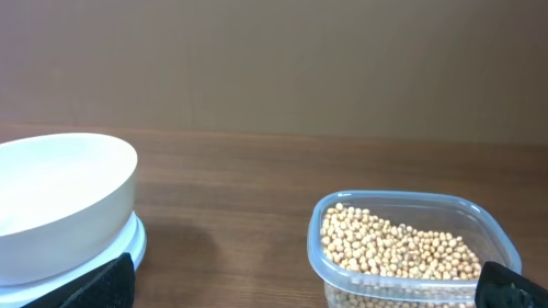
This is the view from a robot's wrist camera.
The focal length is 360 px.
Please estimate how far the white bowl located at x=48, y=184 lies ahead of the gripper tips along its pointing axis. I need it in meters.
0.241m
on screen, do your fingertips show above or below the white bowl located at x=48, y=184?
below
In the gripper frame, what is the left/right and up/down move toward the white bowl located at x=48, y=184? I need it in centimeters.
left 26.8cm, down 11.4cm
